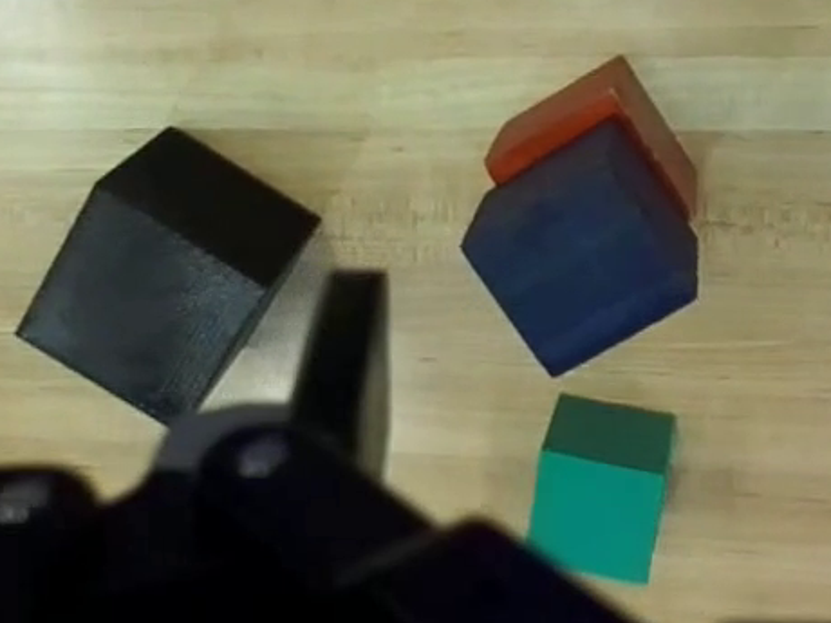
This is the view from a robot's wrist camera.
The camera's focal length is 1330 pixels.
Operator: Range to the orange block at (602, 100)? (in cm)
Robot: 41.7
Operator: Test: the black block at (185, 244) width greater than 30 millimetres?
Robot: yes
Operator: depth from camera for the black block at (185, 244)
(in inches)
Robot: 16.8
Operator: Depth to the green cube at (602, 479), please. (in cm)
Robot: 45.8
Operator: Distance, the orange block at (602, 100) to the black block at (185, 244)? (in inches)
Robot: 5.6
